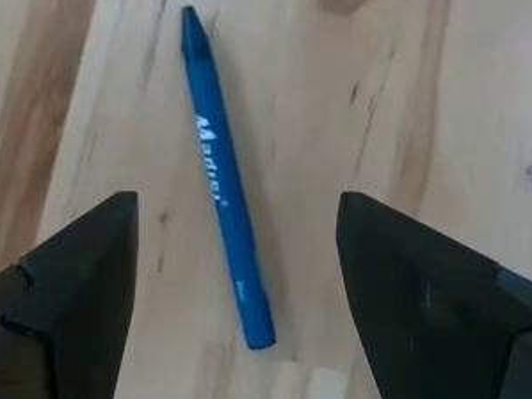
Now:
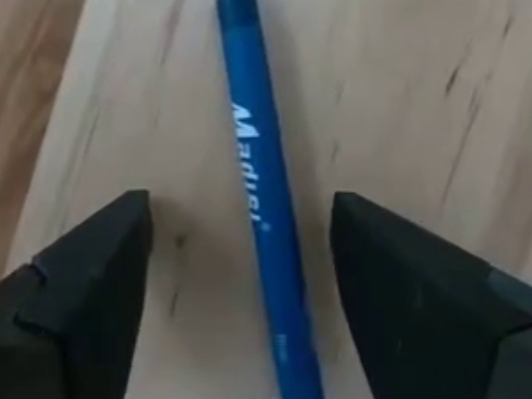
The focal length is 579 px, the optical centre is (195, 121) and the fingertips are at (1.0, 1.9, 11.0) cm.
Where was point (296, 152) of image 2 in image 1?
[244, 147]
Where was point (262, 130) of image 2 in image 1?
[218, 134]
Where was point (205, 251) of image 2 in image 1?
[181, 225]
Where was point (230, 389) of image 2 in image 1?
[203, 324]
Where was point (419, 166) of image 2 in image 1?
[335, 155]
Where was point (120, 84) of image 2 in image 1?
[112, 106]
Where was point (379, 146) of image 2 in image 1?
[306, 142]
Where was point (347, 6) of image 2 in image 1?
[276, 42]
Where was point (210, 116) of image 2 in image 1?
[180, 125]
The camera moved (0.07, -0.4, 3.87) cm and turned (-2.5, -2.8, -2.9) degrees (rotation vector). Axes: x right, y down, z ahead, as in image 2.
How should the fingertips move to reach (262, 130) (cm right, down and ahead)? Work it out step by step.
Match in image 1: (218, 134)
Lens distortion: small
Without the rotation = (218, 134) rotated by (2.5, 2.8, 2.9) degrees = (246, 111)
Shift in y = 111 - 130 = -19 px
Pixels from centre = 111 - 121 = -10 px
Depth = (focal length * move down - pixels from centre * move ahead) / shift = (579 * (-0.4) - (-10) * 3.87) / (-19) = (-231.6 - (-38.7)) / (-19) = -192.9 / (-19) = 10.2 cm
Right of the camera = (x - centre x) * depth / focal length = (262 - 195) * 10.2 / 579 = 1.2 cm
Down from the camera = (y - centre y) * depth / focal length = (130 - 121) * 10.2 / 579 = 0.2 cm
Offset = (right, down, depth) - fingertips = (1.2, 0.2, 10.2) - (1.0, 1.9, 11.0) = (0.2, -1.7, -0.8) cm
Between the fingers? no
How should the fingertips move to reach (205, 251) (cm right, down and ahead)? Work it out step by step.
Match in image 1: (181, 225)
Lens distortion: small
Without the rotation = (181, 225) rotated by (2.5, 2.8, 2.9) degrees = (205, 199)
Shift in y = 199 - 251 = -52 px
Pixels from centre = 199 - 121 = 78 px
Depth = (focal length * move down - pixels from centre * move ahead) / shift = (579 * (-0.4) - 78 * 3.87) / (-52) = (-231.6 - 301.86) / (-52) = -533.46 / (-52) = 10.3 cm
Right of the camera = (x - centre x) * depth / focal length = (205 - 195) * 10.3 / 579 = 0.2 cm
Down from the camera = (y - centre y) * depth / focal length = (251 - 121) * 10.3 / 579 = 2.3 cm
Offset = (right, down, depth) - fingertips = (0.2, 2.3, 10.3) - (1.0, 1.9, 11.0) = (-0.8, 0.4, -0.7) cm
Between the fingers? yes
